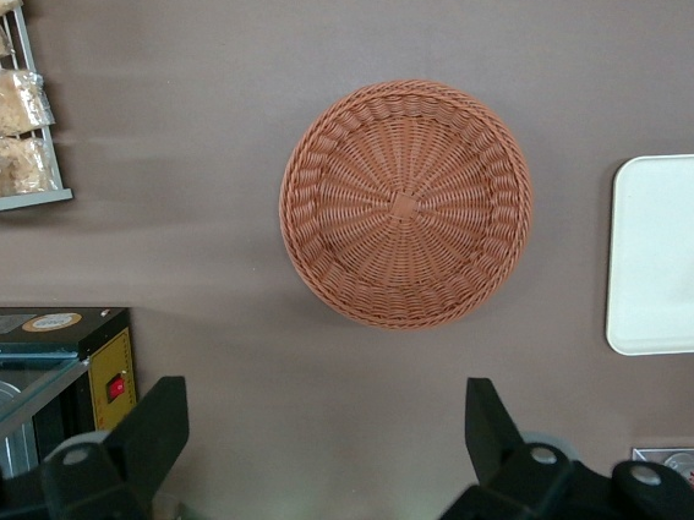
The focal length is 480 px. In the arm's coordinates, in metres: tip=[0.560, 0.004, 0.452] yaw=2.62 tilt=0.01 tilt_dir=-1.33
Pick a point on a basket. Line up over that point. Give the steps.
Basket: at (406, 186)
Going straight down, the gripper lands at: (357, 220)
Offset right in the image ≈ 0.061 m
Offset up in the image ≈ 0.042 m
Image right, in the arm's axes = (cos(yaw), sin(yaw)) = (cos(2.62), sin(2.62)) = (-0.867, 0.498)
Image up, in the arm's axes = (-sin(yaw), cos(yaw)) = (-0.498, -0.867)
Move = offset right * image right + offset up * image up = 0.061 * (-0.867, 0.498) + 0.042 * (-0.498, -0.867) = (-0.074, -0.006) m
Goal = tip + move = (0.560, 0.004) + (-0.074, -0.006) = (0.486, -0.002) m
Distance to move = sqrt((-0.074)^2 + (-0.006)^2) = 0.074 m
Already lined up (within 0.02 m)? 0.074 >= 0.02, so no
